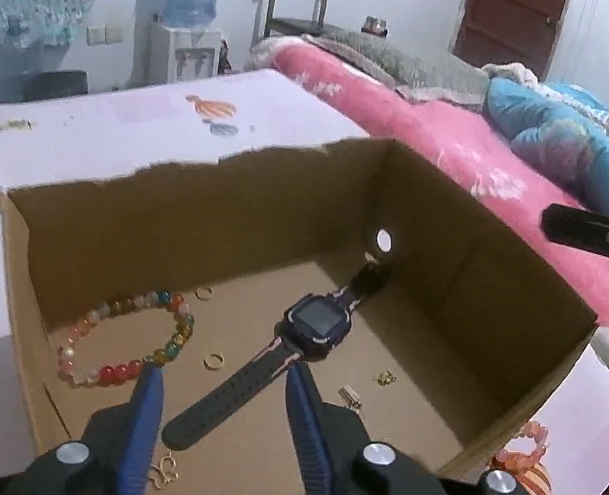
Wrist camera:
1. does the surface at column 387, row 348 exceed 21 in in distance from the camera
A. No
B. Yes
A.
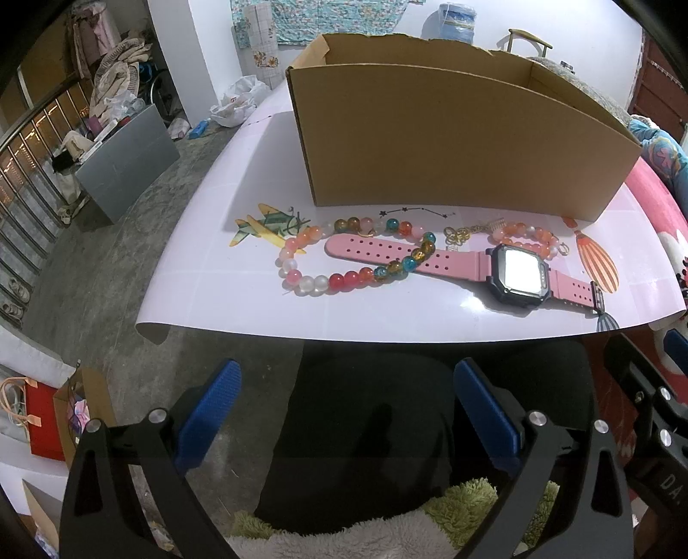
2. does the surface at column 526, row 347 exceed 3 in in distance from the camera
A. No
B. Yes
B.
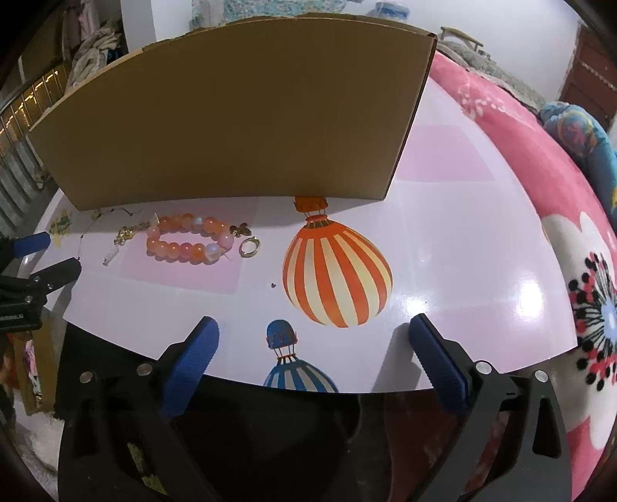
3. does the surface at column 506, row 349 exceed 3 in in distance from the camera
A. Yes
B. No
A.
